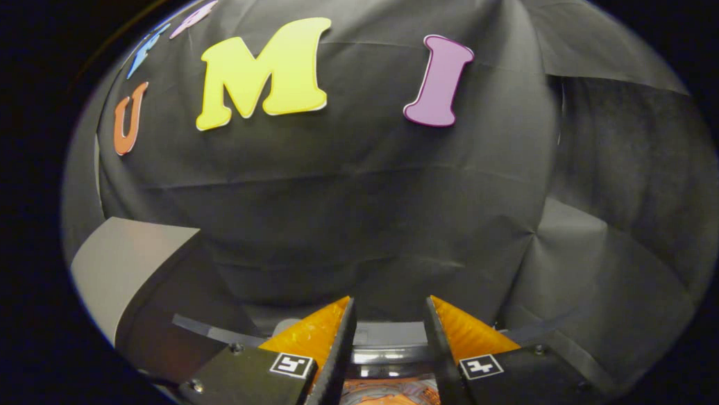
the point at (355, 138) depth from viewpoint ... 0.51 m
distance camera to the point at (267, 239) ... 0.64 m
Euclidean the point at (521, 126)–the point at (367, 164) ... 0.43 m
distance from camera to the point at (414, 107) ... 0.48 m
depth to the point at (553, 139) ... 0.40 m
the point at (521, 126) depth (from camera) ... 0.43 m
depth at the point at (367, 164) ... 0.55 m
